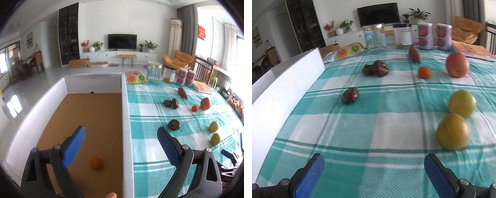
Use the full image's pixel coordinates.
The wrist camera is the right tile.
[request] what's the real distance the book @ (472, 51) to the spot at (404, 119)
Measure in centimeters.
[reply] roughly 48.9 cm
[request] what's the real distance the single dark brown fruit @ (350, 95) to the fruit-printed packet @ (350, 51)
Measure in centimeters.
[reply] roughly 35.4 cm
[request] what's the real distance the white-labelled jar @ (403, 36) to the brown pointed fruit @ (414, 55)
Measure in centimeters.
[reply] roughly 16.6 cm
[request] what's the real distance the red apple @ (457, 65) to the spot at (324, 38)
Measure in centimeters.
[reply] roughly 317.9 cm
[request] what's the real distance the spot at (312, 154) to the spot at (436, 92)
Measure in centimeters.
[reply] roughly 27.1 cm
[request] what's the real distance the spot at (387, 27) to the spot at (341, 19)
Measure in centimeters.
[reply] roughly 107.0 cm
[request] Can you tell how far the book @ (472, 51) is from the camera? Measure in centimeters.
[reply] roughly 41.5 cm
